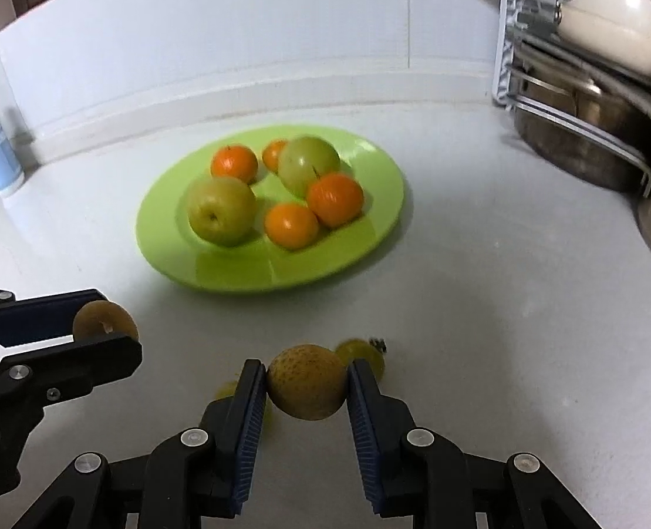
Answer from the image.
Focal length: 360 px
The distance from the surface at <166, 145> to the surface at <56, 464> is 14.9 inches.
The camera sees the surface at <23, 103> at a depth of 14.8 inches.
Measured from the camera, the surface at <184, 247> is 10.0 inches away.
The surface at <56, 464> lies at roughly 5.8 inches from the camera.
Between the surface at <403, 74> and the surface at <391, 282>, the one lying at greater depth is the surface at <403, 74>.
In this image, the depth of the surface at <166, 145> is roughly 16.1 inches.
